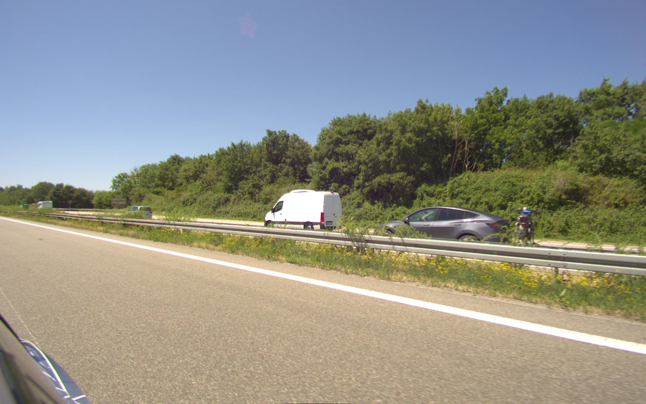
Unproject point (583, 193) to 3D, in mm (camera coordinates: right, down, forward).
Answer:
(19483, -547, 24657)

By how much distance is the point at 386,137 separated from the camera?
35.0 metres

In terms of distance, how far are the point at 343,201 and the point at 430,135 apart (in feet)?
56.7

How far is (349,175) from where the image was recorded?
3978cm

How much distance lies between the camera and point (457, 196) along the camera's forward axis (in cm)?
3029

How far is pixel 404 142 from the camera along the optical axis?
33.1 metres

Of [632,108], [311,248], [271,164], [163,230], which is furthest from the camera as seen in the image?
[271,164]

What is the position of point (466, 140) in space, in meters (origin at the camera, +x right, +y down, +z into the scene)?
(16.84, -6.70, 38.11)

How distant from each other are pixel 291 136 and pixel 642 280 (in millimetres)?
51364

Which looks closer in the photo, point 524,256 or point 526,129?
point 524,256

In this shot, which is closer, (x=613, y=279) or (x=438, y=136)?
(x=613, y=279)

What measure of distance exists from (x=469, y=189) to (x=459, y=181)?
1.11 metres

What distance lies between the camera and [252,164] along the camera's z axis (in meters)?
55.2

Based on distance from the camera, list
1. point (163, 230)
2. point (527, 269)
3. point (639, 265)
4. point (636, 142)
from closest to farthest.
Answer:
1. point (639, 265)
2. point (527, 269)
3. point (163, 230)
4. point (636, 142)

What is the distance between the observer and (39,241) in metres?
14.4

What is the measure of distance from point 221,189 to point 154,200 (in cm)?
2844

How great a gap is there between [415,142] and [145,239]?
25.6m

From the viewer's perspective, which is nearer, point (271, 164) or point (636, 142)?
point (636, 142)

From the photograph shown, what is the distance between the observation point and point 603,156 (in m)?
24.9

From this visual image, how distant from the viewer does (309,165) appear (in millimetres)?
51744

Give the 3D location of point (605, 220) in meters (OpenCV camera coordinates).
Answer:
(7.25, 0.49, 8.48)

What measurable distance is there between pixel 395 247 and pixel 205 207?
53085mm

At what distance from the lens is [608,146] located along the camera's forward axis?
25.2 meters
